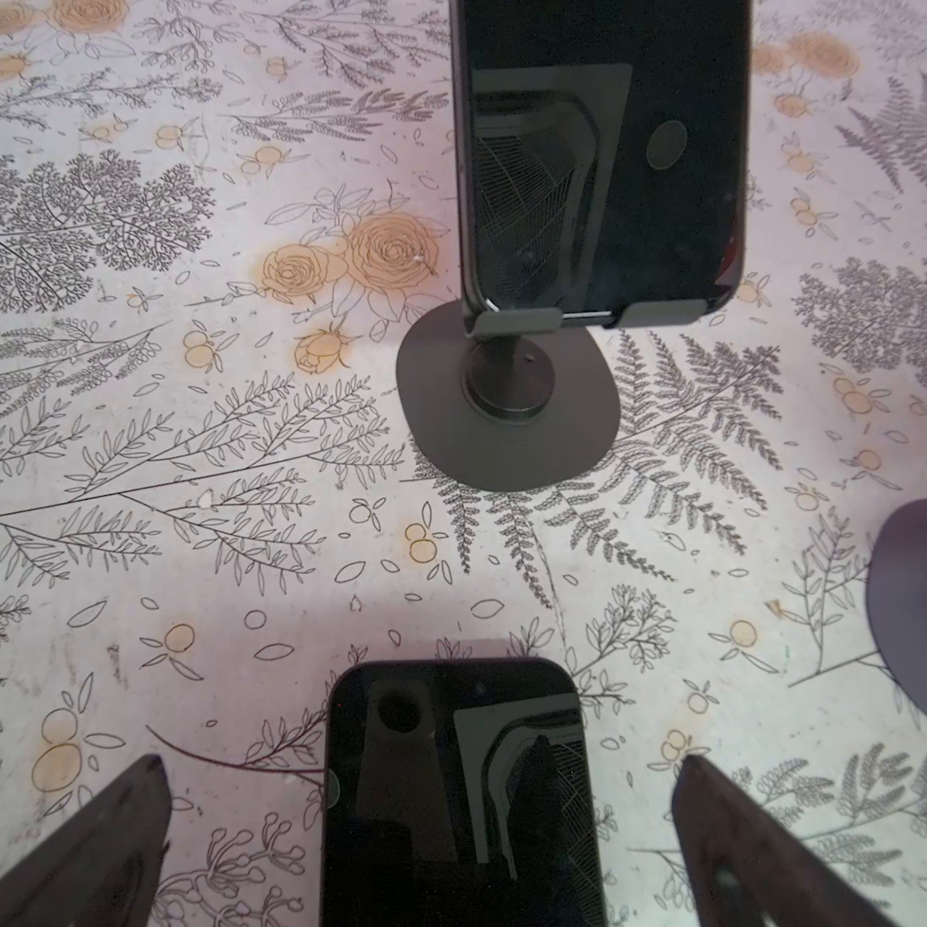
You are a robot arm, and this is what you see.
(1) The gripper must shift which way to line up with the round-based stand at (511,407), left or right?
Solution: Right.
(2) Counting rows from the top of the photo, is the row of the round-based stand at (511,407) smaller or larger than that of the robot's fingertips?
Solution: The row number is smaller for the round-based stand at (511,407).
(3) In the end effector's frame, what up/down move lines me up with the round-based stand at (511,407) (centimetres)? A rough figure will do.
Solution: It's 3 centimetres up in the gripper's frame.
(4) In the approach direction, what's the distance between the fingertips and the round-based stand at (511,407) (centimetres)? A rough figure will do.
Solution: Close to 11 centimetres.
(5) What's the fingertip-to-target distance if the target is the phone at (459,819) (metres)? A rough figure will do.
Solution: I'd put it at 0.05 metres.
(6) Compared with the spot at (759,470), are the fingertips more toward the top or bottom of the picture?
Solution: The fingertips are closer to the bottom edge than the spot at (759,470).
